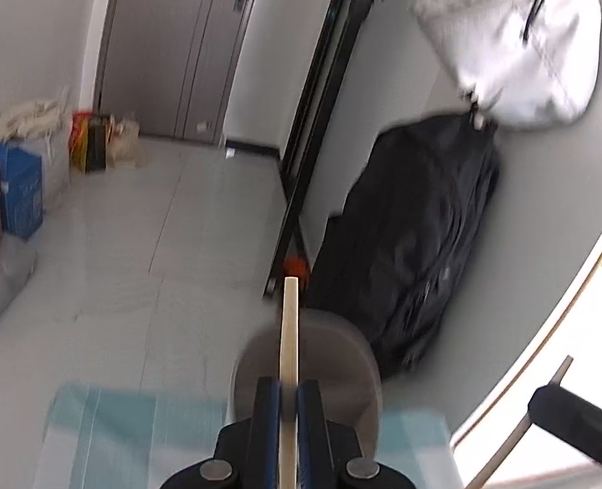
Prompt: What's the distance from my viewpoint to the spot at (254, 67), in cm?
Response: Approx. 223.9 cm

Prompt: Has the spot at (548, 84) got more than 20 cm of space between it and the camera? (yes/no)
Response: Yes

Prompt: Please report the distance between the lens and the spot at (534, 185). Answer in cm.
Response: Approx. 45.6 cm

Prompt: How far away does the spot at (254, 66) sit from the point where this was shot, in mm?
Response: Approx. 2235 mm

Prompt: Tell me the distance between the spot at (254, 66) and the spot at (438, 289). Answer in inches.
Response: Approx. 82.6 in

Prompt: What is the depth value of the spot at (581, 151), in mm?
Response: Approx. 382 mm

